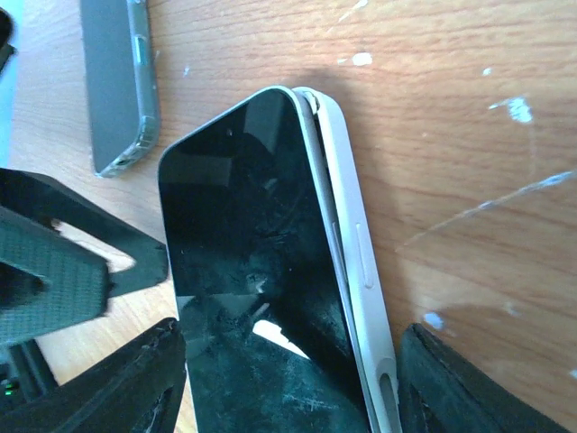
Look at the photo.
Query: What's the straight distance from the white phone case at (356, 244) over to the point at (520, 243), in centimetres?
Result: 3.8 centimetres
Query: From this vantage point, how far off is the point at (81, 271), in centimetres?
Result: Looks like 9.7 centimetres.
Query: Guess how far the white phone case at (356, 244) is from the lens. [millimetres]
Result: It's roughly 94 millimetres from the lens.
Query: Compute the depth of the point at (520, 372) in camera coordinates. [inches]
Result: It's 3.1 inches away.
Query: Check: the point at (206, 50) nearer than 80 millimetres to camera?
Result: no
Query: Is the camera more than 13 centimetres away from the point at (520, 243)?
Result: no
